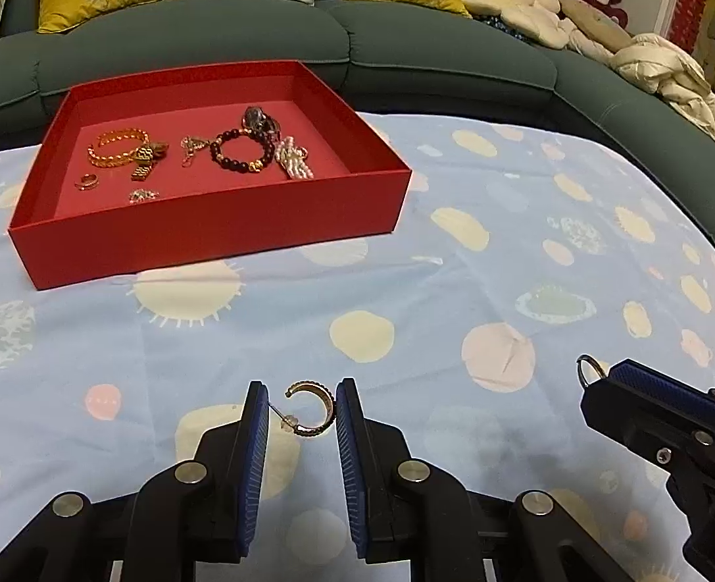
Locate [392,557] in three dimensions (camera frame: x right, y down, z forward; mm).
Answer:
(9, 53, 69)

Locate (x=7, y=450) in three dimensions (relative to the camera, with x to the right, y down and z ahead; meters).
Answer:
(-0.163, 0.077, 0.128)

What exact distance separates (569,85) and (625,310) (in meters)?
1.07

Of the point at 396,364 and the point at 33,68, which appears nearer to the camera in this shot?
the point at 396,364

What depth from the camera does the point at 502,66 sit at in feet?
3.15

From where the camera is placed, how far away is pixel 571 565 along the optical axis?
55 millimetres

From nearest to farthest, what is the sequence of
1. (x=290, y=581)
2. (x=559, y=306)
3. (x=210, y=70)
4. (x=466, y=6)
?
(x=290, y=581), (x=559, y=306), (x=210, y=70), (x=466, y=6)

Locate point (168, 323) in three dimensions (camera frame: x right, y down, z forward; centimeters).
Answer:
(-9.8, 1.7, 19.6)

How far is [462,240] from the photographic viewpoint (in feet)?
0.95

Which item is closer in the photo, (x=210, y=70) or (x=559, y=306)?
(x=559, y=306)

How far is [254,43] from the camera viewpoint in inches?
29.00

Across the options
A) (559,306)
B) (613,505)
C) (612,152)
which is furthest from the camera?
(612,152)

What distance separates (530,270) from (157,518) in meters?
0.28

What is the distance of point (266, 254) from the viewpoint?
0.25 m

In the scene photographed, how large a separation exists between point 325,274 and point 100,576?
19.8 cm

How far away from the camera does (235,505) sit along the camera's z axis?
7.0cm

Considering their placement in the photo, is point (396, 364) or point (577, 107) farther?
point (577, 107)

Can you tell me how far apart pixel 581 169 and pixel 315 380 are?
0.44 m

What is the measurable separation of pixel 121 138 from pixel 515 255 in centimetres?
35.5

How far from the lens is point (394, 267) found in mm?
249

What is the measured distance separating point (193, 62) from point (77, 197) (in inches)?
24.18

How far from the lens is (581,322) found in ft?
0.84

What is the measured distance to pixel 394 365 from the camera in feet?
0.68
